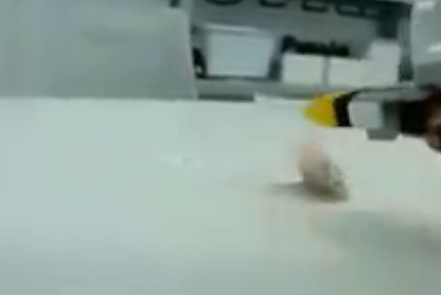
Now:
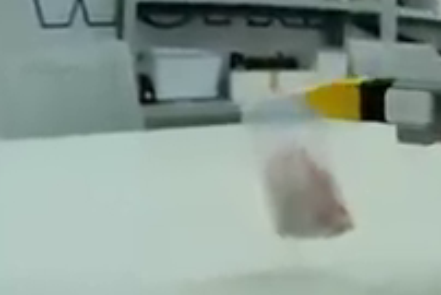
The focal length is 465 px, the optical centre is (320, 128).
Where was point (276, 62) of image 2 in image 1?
[328, 48]
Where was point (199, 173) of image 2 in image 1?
[269, 145]
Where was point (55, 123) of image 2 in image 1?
[108, 86]
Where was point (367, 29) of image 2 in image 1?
hidden
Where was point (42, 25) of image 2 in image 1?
out of view
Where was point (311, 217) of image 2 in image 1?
moved
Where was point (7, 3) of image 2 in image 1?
out of view
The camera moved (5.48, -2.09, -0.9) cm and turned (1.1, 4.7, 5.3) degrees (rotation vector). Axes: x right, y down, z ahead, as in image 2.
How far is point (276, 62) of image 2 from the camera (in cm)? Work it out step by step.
Match in image 1: (328, 48)
Lens distortion: small
With the camera's turn undone = (328, 48) rotated by (-1.1, -4.7, -5.3) degrees = (283, 58)
Disparity in x = 283 − 276 = 7 px, too small to triangulate
Depth by eye ≈ 307.5 cm
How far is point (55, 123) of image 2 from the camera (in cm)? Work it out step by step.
Match in image 1: (108, 86)
Lens distortion: too large to triangulate
Depth by eye ≈ 124.2 cm
